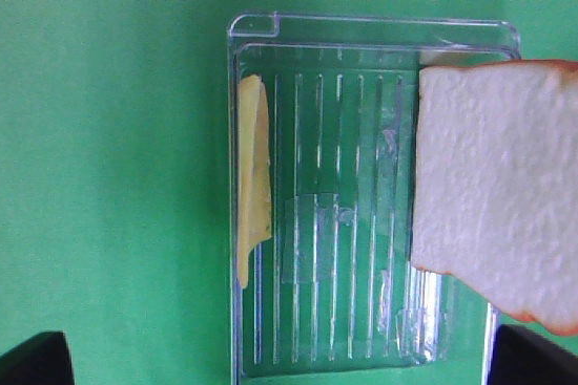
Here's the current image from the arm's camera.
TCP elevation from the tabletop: 167mm
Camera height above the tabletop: 279mm
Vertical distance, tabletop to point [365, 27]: 44mm
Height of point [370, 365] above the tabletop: 0mm
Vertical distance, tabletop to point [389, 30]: 44mm
